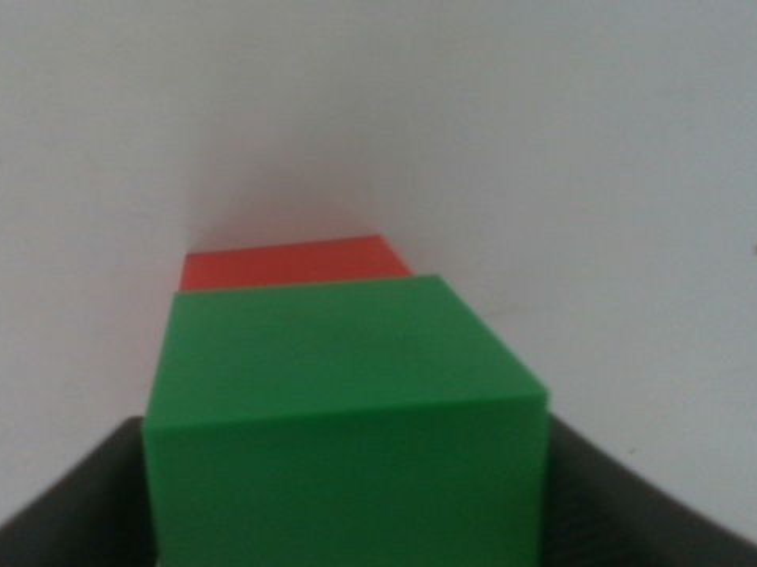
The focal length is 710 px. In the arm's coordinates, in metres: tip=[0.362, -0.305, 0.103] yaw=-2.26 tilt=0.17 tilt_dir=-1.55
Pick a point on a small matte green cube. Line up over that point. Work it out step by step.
Small matte green cube: pixel (346, 426)
Going straight down, the gripper lands at: (347, 458)
Offset right in the picture ~ -0.002 m
Offset up in the picture ~ 0.015 m
Picture right, in the arm's axes = (cos(yaw), sin(yaw)) = (cos(-2.26), sin(-2.26)) = (-0.636, -0.772)
Picture up, in the arm's axes = (-sin(yaw), cos(yaw)) = (0.772, -0.636)
Move = offset right * picture right + offset up * picture up = -0.002 * (-0.636, -0.772) + 0.015 * (0.772, -0.636) = (0.013, -0.008) m
Target = tip + move = (0.362, -0.305) + (0.013, -0.008) = (0.375, -0.313) m
Distance to move = sqrt(0.013**2 + (-0.008)**2) = 0.015 m
Lined up to begin with (within 0.02 m)? 0.015 < 0.02, so yes
